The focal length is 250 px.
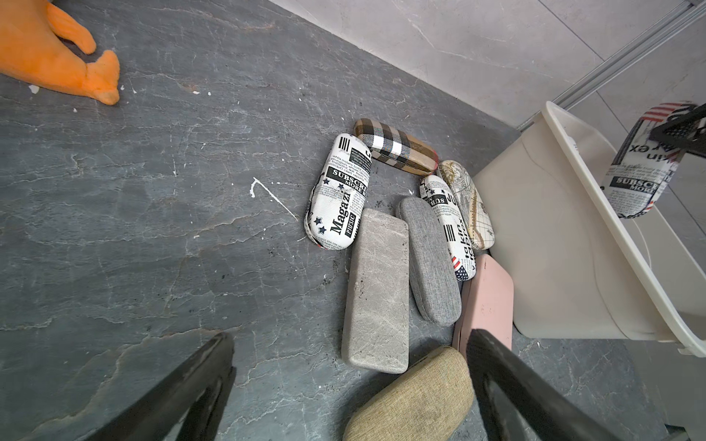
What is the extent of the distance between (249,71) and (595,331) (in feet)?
1.816

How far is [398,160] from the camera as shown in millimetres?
390

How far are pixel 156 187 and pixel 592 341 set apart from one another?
713 mm

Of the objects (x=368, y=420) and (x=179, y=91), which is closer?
(x=368, y=420)

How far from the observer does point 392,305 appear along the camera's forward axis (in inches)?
10.34

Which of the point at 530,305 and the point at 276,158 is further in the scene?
the point at 530,305

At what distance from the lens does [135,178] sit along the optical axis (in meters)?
0.233

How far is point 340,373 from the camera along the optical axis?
9.55 inches

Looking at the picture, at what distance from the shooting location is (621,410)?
40.8cm

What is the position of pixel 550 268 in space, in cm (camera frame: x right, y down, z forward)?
(27.3, 7.4, 33.9)

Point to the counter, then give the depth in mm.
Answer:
[152, 192], 235 mm

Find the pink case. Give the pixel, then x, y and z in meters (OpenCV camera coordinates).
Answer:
(489, 298), at (0.189, 0.112, 0.338)

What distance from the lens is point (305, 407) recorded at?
0.217 metres

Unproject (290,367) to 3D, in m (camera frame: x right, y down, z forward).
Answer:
(-0.056, 0.134, 0.225)

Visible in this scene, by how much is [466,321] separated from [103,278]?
1.223ft

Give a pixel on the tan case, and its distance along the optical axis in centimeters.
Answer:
(412,392), 23.3 centimeters

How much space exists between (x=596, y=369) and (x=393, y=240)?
17.63 inches

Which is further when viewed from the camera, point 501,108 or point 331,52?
point 501,108

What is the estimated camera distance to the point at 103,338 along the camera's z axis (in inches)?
7.09

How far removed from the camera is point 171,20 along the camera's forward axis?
331 mm
